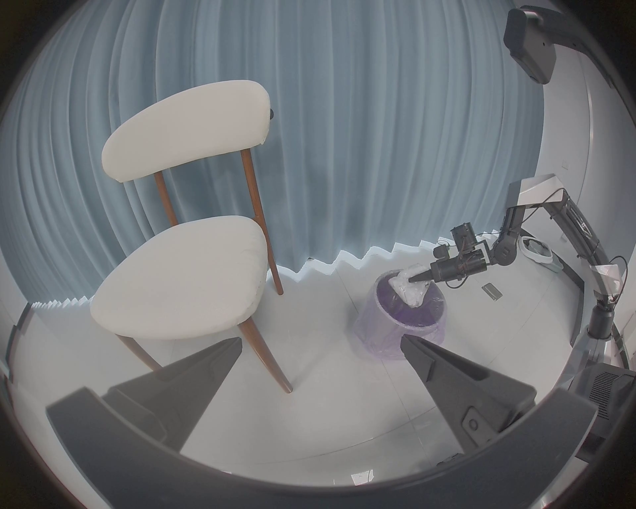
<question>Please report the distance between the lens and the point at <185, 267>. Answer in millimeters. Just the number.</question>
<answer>278</answer>
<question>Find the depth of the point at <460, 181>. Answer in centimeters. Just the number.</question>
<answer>79.2</answer>
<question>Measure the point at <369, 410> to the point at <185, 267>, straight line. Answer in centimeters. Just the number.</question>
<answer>64.5</answer>
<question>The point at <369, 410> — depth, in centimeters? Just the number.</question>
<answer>41.9</answer>
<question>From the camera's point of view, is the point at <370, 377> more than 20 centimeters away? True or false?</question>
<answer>True</answer>
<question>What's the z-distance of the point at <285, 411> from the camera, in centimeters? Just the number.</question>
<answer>43.9</answer>
